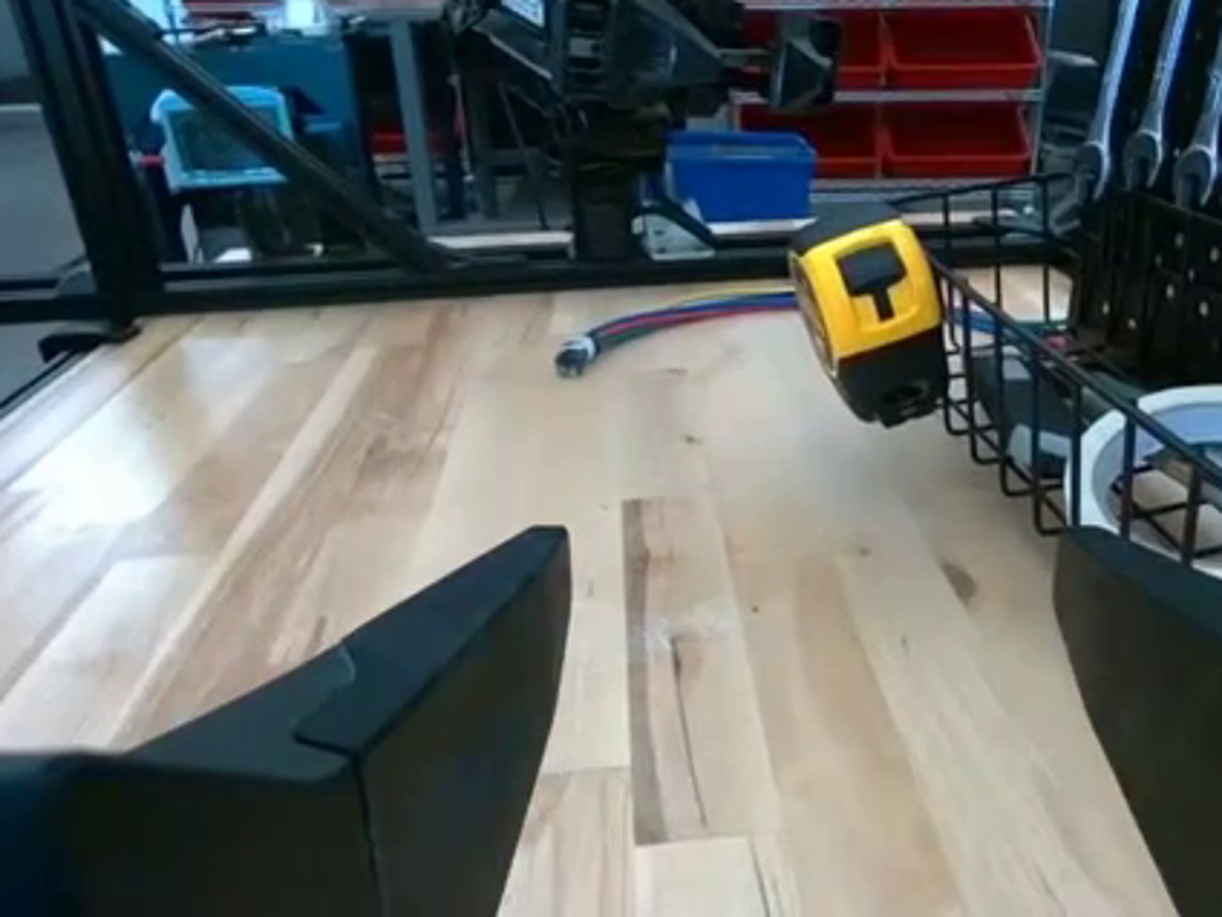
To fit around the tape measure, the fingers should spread 5 cm.
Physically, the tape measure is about 10 cm in length.
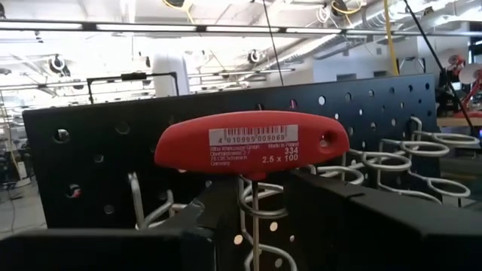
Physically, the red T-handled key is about 8 cm in length.
